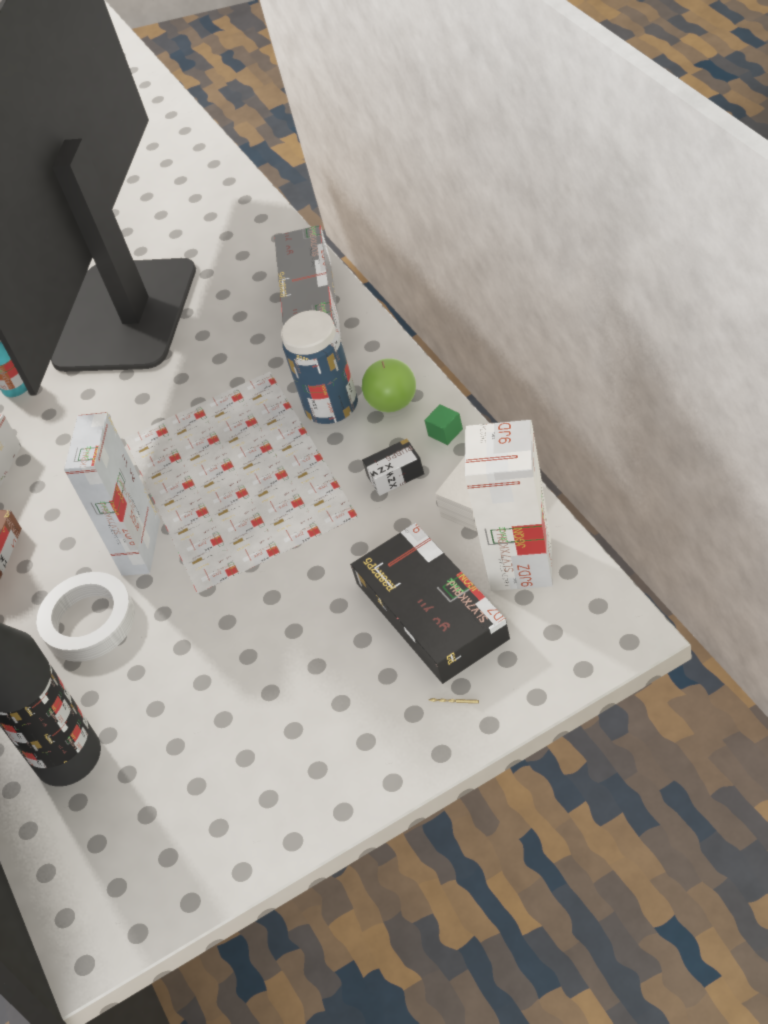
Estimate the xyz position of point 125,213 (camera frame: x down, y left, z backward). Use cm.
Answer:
(-45.5, 39.4, -218.8)

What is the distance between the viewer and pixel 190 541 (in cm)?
173.3

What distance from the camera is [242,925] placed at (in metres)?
1.424

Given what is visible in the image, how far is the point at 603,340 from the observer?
209.3cm

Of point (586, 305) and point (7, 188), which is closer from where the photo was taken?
point (7, 188)

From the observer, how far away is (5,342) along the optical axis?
5.560 feet

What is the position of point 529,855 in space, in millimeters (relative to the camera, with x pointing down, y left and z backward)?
(521, -221, -2181)

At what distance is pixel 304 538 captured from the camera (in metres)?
1.701

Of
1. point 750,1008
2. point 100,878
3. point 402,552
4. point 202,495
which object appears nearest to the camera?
point 100,878

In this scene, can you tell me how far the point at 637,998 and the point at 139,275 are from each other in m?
1.227

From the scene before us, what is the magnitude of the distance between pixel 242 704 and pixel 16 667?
269 mm

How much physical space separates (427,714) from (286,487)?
0.384m

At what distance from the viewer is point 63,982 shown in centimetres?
139.7

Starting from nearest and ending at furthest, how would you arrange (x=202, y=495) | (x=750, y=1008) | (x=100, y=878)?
(x=100, y=878) → (x=202, y=495) → (x=750, y=1008)

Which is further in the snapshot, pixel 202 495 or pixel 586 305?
pixel 586 305

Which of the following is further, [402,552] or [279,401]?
[279,401]

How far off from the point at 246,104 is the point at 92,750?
8.073 ft

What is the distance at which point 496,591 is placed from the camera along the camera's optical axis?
159.7 cm

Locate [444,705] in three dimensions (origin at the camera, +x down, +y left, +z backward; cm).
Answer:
(20.4, -6.4, -151.5)

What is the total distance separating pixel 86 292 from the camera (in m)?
2.066

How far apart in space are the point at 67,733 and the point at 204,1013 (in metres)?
0.811

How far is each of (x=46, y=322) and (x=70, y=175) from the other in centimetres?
19.1

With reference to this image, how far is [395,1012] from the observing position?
2.065 m
